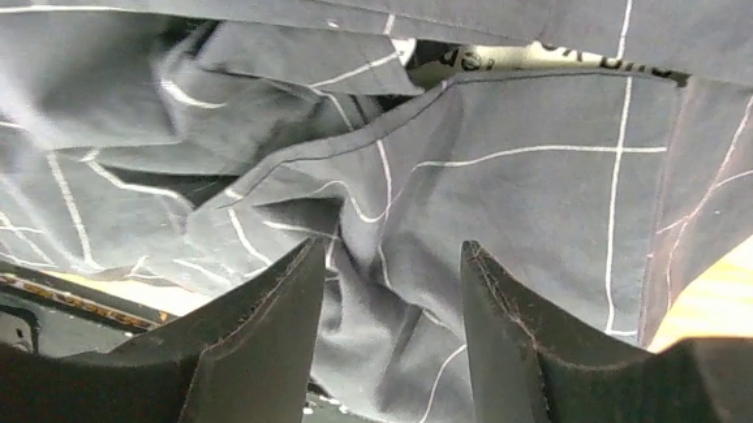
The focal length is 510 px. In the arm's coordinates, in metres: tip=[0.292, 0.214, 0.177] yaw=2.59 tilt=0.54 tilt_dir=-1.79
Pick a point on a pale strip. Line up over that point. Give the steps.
Pale strip: at (521, 61)
Going straight down, the gripper lands at: (423, 189)
Error right in the picture ≈ 0.034 m
Error up in the picture ≈ 0.049 m
Picture right, in the arm's axes = (cos(yaw), sin(yaw)) = (cos(2.59), sin(2.59)) = (-0.852, 0.524)
Picture up, in the arm's axes = (-sin(yaw), cos(yaw)) = (-0.524, -0.852)
Move = error right × picture right + error up × picture up = 0.034 × (-0.852, 0.524) + 0.049 × (-0.524, -0.852) = (-0.055, -0.024) m
Goal = tip + move = (0.292, 0.214) + (-0.055, -0.024) = (0.237, 0.190) m
Length of the move = √((-0.055)² + (-0.024)²) = 0.060 m
Lined up before moving (within 0.02 m)? 0.060 ≥ 0.02, so no
